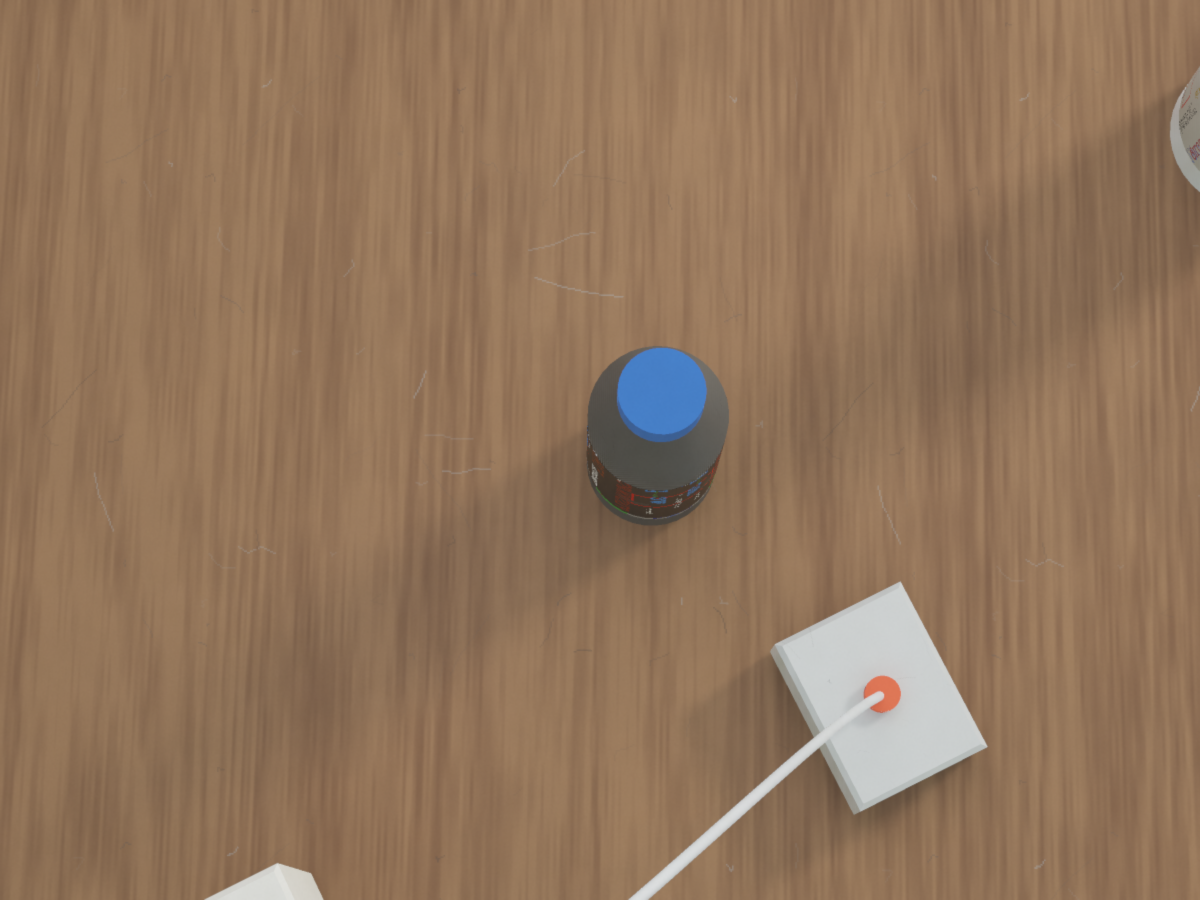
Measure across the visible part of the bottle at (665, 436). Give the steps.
True span ≈ 4.8 cm
Edges: (587, 436), (725, 436)
Span in pixels = 725 - 587 = 138 px
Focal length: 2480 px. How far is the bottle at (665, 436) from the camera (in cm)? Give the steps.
Distance from the camera = focal length * true span / span in pixels = 2480 * 4.8 / 138 = 86.3 cm
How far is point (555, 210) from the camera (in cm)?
97.8
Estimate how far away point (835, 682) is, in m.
0.915
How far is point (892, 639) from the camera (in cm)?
91.9
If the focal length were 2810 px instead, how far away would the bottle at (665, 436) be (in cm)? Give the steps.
Distance from the camera = focal length * true span / span in pixels = 2810 * 4.8 / 138 = 97.7 cm
